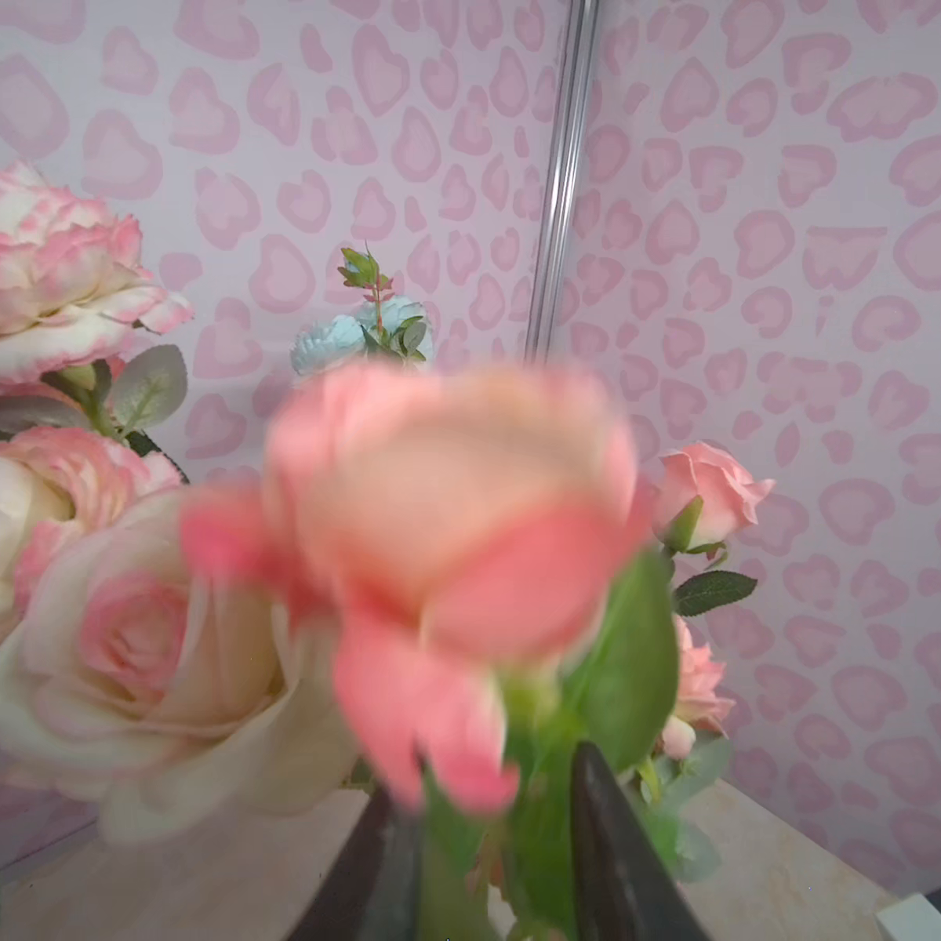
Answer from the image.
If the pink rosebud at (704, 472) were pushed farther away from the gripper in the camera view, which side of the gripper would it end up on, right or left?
Right.
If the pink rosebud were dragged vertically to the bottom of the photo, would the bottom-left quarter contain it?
No.
